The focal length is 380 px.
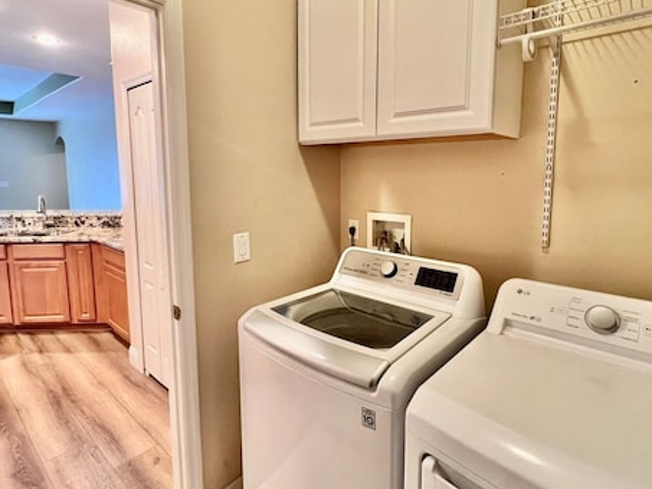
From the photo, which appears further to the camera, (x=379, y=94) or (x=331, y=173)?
(x=331, y=173)

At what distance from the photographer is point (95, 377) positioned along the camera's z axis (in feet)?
9.05

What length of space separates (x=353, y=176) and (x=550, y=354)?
1.15 meters

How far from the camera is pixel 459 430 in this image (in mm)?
789

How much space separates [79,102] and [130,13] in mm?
4061

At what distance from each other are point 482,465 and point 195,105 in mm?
1311

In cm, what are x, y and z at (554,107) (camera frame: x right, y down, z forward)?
(76, -46, 123)

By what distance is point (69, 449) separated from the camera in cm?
208

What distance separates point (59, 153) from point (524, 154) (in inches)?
344

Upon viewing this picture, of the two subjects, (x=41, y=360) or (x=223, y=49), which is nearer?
(x=223, y=49)

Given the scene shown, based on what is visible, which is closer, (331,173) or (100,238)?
(331,173)

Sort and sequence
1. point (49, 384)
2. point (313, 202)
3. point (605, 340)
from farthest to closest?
point (49, 384), point (313, 202), point (605, 340)

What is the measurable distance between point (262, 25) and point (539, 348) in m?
1.49

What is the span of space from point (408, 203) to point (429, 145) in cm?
27

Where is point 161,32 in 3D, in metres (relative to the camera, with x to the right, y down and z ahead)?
(-0.54, -0.70, 1.21)

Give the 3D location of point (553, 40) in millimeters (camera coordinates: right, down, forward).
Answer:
(745, -670, 1187)

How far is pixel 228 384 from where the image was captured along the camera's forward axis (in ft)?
5.29

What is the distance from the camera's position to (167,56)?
1.22 meters

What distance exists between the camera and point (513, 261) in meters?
1.42

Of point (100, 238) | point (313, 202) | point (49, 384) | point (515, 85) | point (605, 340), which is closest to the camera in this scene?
point (605, 340)

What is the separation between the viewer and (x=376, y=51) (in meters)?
1.32

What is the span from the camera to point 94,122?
6.21 meters

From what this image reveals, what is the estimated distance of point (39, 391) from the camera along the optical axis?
259 centimetres
